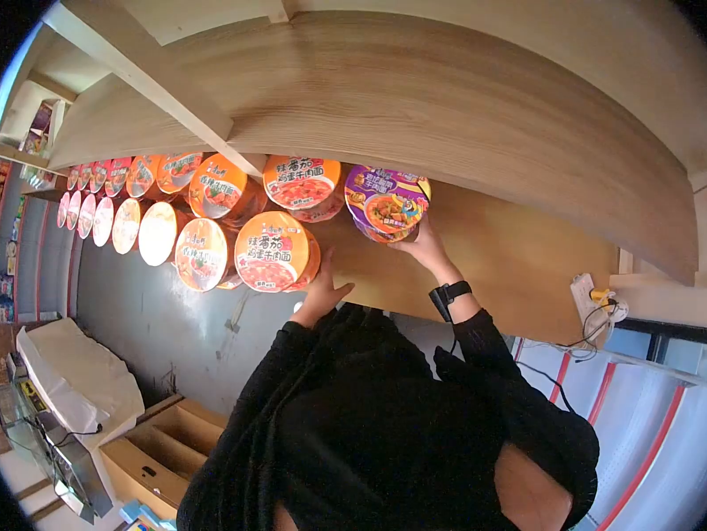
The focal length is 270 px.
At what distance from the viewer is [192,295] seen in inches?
54.43

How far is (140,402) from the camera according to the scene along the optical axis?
106.6 cm

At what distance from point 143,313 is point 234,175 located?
1610 millimetres

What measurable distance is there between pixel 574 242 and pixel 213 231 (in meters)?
0.770

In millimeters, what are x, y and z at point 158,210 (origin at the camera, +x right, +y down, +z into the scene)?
(-410, -119, 454)

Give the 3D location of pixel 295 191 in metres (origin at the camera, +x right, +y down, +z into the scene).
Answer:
(-0.097, -0.123, 0.432)

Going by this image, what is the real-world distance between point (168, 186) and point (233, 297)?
0.965 meters

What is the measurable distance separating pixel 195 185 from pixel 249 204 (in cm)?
12.3

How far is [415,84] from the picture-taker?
288mm

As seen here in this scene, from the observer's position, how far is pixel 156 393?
1.305 m

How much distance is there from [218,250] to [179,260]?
0.325ft

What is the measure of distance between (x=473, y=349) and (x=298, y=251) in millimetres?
319

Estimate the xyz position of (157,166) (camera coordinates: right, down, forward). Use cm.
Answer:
(-43.8, -22.5, 46.1)

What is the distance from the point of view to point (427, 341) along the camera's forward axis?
47.8 centimetres

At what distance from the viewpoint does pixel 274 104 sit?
0.302 meters

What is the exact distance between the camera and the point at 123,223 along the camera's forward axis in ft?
1.526

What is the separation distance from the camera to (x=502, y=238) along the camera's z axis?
0.544 metres

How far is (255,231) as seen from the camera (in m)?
0.436
